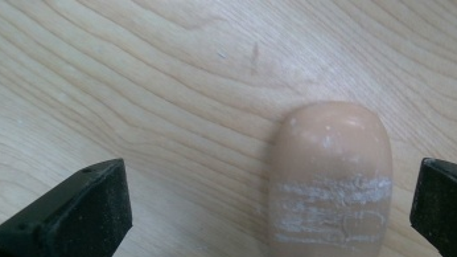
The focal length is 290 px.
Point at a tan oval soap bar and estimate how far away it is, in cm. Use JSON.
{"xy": [329, 198], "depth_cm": 12.5}
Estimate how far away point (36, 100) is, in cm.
13.7
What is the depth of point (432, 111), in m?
0.147
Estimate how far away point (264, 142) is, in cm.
14.5
